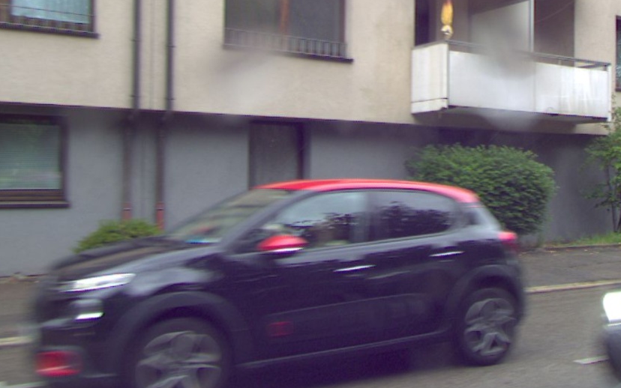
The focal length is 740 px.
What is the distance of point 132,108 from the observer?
11.1 m

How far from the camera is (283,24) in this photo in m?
12.6

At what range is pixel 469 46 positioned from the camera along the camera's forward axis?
15.2m

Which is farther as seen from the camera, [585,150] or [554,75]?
[585,150]

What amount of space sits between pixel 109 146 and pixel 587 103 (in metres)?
9.16

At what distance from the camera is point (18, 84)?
10.4m

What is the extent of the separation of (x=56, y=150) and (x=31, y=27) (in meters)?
1.81

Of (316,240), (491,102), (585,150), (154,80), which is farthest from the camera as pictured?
(585,150)

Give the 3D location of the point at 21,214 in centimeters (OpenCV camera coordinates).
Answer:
(-404, 27, 1090)

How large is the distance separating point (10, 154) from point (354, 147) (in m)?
5.62

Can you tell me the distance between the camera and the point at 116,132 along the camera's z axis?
37.6ft

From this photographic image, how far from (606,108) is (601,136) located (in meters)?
0.82

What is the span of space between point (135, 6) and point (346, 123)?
166 inches

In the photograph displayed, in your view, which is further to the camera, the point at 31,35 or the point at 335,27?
the point at 335,27

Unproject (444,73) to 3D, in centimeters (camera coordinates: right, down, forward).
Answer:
(236, -202, 1269)

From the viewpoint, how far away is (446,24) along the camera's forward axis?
49.7ft

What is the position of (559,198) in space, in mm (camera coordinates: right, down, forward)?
(5542, 114, 16027)

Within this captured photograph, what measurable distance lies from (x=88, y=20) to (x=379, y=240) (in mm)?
7071

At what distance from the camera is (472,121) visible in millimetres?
14223

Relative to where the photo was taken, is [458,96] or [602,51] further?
[602,51]

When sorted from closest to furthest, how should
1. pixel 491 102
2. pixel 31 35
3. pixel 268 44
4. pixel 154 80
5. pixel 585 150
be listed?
pixel 31 35, pixel 154 80, pixel 268 44, pixel 491 102, pixel 585 150

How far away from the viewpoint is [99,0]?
1086 centimetres

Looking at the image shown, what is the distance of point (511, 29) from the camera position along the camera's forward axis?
14.1m
